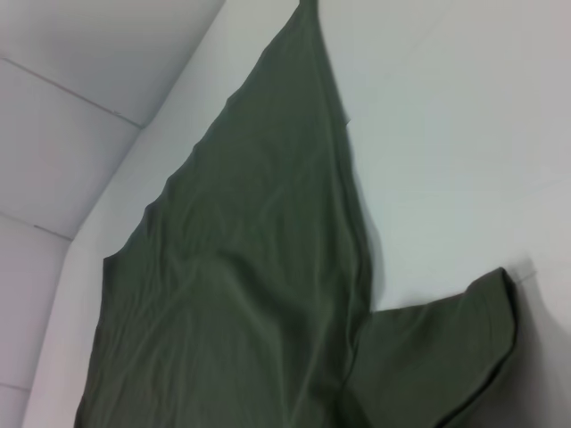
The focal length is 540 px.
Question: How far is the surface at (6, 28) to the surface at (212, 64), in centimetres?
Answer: roughly 37.8 cm

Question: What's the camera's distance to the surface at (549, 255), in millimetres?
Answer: I'd estimate 236 mm.

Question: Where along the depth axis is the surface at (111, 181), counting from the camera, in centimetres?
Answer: Depth: 117.1 cm.

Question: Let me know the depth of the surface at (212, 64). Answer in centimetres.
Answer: Roughly 84.2 cm from the viewpoint.

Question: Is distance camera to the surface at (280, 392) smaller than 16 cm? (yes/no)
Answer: No

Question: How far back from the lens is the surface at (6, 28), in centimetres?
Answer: Maybe 92.2 cm.

